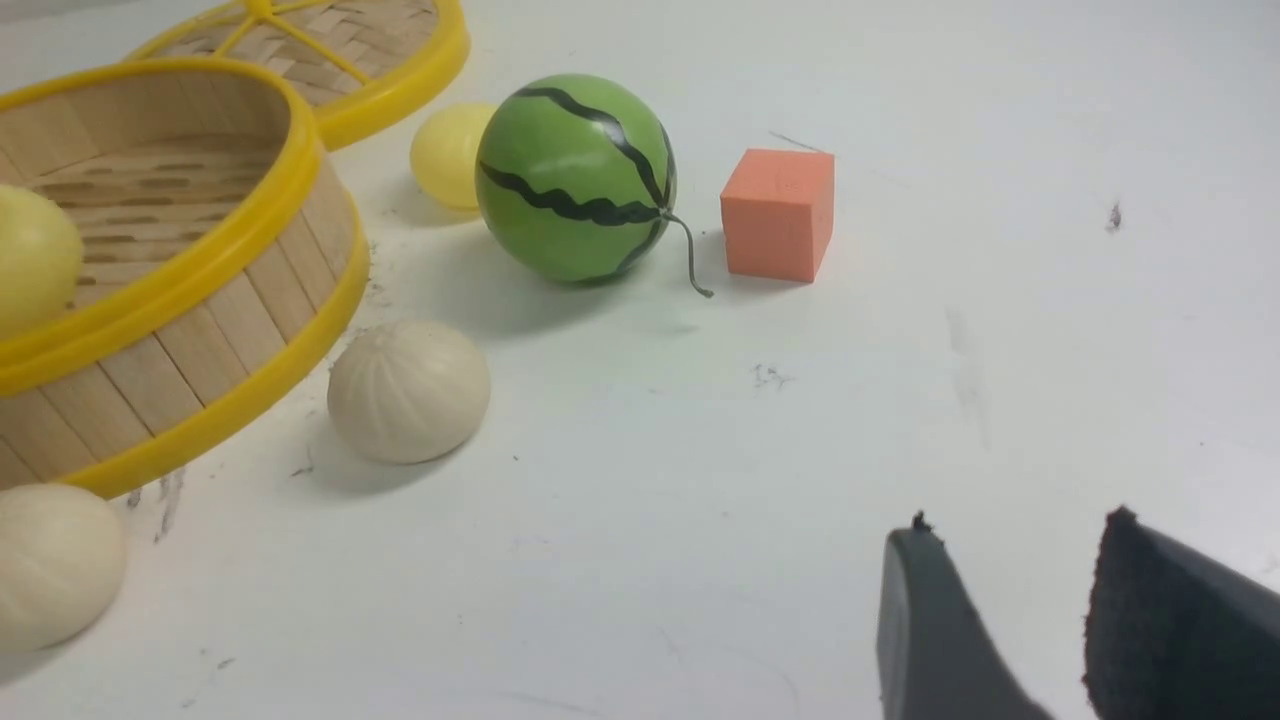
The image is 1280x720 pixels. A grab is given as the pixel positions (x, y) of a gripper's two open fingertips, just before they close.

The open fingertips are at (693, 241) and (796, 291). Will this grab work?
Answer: No

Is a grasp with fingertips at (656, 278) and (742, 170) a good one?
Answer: No

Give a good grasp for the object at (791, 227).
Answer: [[713, 226], [855, 245]]

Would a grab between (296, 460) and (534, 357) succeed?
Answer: Yes

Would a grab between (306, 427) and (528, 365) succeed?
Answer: Yes

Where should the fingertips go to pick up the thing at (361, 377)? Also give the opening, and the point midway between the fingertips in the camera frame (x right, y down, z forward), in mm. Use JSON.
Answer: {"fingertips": [[293, 455], [543, 378]], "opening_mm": 89, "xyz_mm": [-83, 14, 315]}

